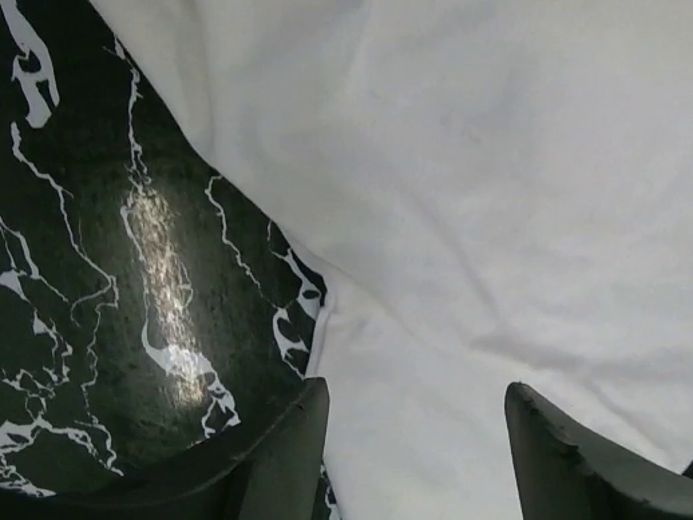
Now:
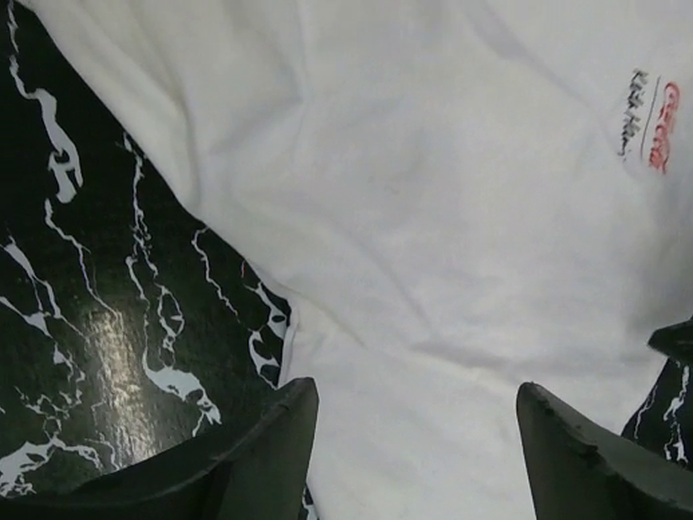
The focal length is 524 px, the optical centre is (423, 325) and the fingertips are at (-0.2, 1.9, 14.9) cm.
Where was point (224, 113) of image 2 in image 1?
[251, 16]
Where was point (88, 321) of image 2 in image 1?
[74, 284]
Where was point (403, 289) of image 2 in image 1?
[469, 268]
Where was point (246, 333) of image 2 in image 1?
[270, 310]
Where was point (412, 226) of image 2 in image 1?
[491, 188]
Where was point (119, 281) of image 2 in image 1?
[112, 236]
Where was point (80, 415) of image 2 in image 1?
[69, 394]
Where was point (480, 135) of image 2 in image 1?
[600, 67]
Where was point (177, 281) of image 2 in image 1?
[185, 240]
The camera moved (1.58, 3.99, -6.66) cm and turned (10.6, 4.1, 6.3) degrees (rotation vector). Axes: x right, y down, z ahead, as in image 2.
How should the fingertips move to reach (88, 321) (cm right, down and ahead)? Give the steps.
Same point in image 1: (74, 284)
Lens distortion: small
Without the rotation = (74, 284) rotated by (-10.6, -4.1, -6.3) degrees = (16, 425)
Disparity in y = 425 - 321 = 104 px
Pixels from centre = 425 - 325 = 100 px
Depth = (focal length * move down - pixels from centre * move ahead) / disparity = (524 * 3.99 - 100 * (-6.66)) / 104 = (2090.76 - (-666)) / 104 = 2756.76 / 104 = 26.5 cm
Right of the camera: about -17.2 cm
Down from the camera: about -0.2 cm
From the fingertips = (right, down, depth) - fingertips = (-17.2, -0.2, 26.5) - (-0.2, 1.9, 14.9) = (-17.0, -2.1, 11.6) cm
Between the fingers? no
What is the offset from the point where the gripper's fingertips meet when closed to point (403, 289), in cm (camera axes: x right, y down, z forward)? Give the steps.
Same point in image 1: (469, 268)
Lens distortion: small
Without the rotation = (469, 268) rotated by (-10.6, -4.1, -6.3) degrees = (430, 363)
Disparity in y = 363 - 289 = 74 px
Pixels from centre = 363 - 325 = 38 px
Depth = (focal length * move down - pixels from centre * move ahead) / disparity = (524 * 3.99 - 38 * (-6.66)) / 74 = (2090.76 - (-253.08)) / 74 = 2343.84 / 74 = 31.7 cm
Right of the camera = (x - centre x) * depth / focal length = (403 - 423) * 31.7 / 524 = -1.2 cm
Down from the camera = (y - centre y) * depth / focal length = (289 - 325) * 31.7 / 524 = -2.2 cm
From the fingertips = (right, down, depth) - fingertips = (-1.2, -2.2, 31.7) - (-0.2, 1.9, 14.9) = (-1.0, -4.1, 16.8) cm
Between the fingers? no
